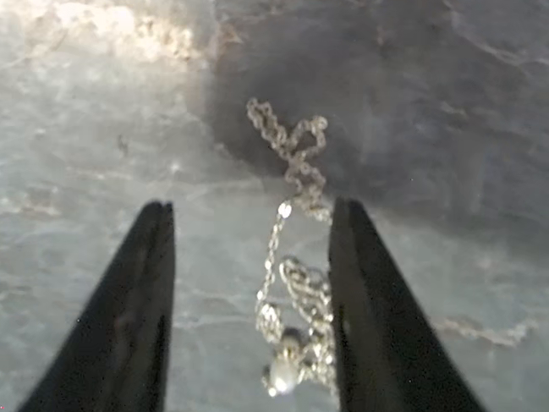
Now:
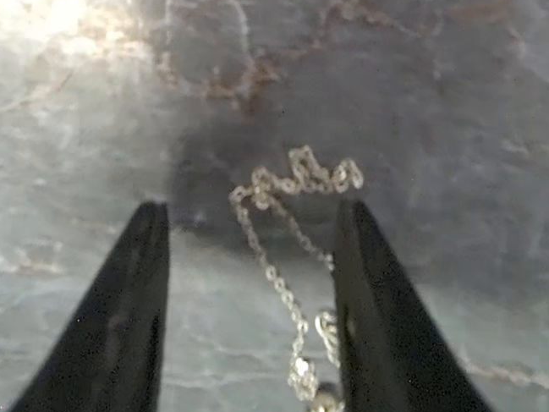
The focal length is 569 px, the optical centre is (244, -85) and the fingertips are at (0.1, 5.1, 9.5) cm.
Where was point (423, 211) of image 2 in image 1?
[373, 168]
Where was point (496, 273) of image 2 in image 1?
[442, 229]
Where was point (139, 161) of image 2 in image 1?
[123, 114]
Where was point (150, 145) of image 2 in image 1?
[132, 100]
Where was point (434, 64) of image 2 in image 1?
[377, 31]
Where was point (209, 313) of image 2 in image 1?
[185, 258]
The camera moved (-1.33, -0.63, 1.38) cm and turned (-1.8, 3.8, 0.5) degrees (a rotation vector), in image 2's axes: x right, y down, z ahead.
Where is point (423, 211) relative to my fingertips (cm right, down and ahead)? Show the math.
In image 1: (373, 168)
Lens distortion: small
Corrected for the turn = (373, 168) rotated by (1.8, -3.8, -0.5) degrees = (334, 143)
Disparity in x = 334 − 423 = -89 px
Pixels from centre = 334 − 244 = 90 px
Depth = (focal length × move right − pixels from centre × move ahead) / disparity = (569 × (-1.33) − 90 × 1.38) / (-89) = (-756.77 − 124.2) / (-89) = -880.97 / (-89) = 9.9 cm
Right of the camera ≈ 3.1 cm
Down from the camera ≈ 4.8 cm
Offset = (right, down, depth) − fingertips = (3.1, 4.8, 9.9) − (0.1, 5.1, 9.5) = (3.0, -0.3, 0.4) cm
Is that point where the fingertips would close? maybe
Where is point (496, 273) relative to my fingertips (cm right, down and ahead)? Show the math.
In image 1: (442, 229)
Lens distortion: small
Corrected for the turn = (442, 229) rotated by (1.8, -3.8, -0.5) degrees = (400, 198)
Disparity in x = 400 − 496 = -96 px
Pixels from centre = 400 − 244 = 156 px
Depth = (focal length × move right − pixels from centre × move ahead) / disparity = (569 × (-1.33) − 156 × 1.38) / (-96) = (-756.77 − 215.28) / (-96) = -972.05 / (-96) = 10.1 cm
Right of the camera ≈ 4.5 cm
Down from the camera ≈ 5.9 cm
Offset = (right, down, depth) − fingertips = (4.5, 5.9, 10.1) − (0.1, 5.1, 9.5) = (4.4, 0.8, 0.6) cm
Is that point where the fingertips would close? maybe
